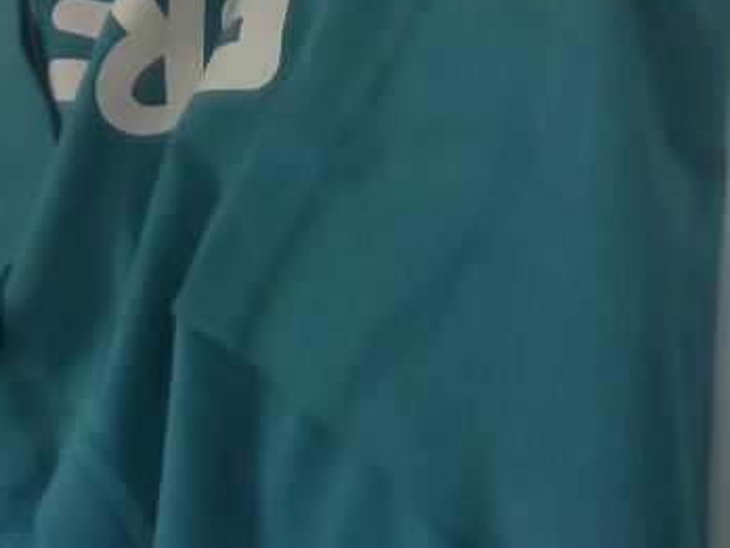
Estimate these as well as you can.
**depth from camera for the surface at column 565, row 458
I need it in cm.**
Roughly 25.0 cm from the viewpoint.

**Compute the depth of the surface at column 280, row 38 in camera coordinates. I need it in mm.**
Approximately 336 mm.

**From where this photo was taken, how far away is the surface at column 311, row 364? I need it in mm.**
It's 304 mm away.

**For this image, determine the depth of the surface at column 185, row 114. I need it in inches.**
It's about 13.7 in away.

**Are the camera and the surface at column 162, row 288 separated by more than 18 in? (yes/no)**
no

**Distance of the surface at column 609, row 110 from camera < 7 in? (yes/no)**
no

